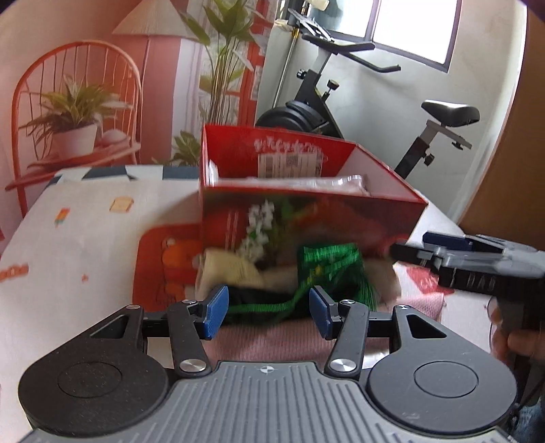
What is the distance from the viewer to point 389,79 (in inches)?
40.04

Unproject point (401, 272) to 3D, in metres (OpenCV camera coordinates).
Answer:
(0.224, 0.070, 0.383)

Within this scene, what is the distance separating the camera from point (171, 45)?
0.580 metres

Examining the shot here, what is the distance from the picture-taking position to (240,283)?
271 millimetres

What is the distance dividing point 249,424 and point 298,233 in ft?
0.840

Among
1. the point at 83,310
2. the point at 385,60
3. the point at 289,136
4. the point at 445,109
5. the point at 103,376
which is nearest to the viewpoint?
the point at 103,376

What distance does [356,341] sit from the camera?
71 mm

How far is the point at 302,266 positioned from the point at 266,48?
952mm

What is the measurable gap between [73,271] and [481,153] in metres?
1.313

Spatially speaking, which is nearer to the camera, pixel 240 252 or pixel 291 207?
pixel 291 207

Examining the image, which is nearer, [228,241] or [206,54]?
[228,241]

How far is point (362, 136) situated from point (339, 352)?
54.29 inches

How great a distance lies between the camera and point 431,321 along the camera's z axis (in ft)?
0.247

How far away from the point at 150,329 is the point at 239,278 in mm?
185

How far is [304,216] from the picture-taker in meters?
0.278

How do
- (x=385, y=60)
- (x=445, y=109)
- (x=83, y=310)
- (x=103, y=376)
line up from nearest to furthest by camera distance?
(x=103, y=376), (x=83, y=310), (x=445, y=109), (x=385, y=60)

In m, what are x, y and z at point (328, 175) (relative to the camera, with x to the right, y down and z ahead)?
(0.125, -0.115, 0.512)

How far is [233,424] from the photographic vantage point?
4.1 cm

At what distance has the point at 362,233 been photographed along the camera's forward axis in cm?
31.8

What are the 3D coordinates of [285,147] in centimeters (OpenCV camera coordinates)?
(3.2, -15.4, 45.7)

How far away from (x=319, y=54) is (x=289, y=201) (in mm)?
1062

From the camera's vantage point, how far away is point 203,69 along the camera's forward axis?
0.713m

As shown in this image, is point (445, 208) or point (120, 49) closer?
point (120, 49)
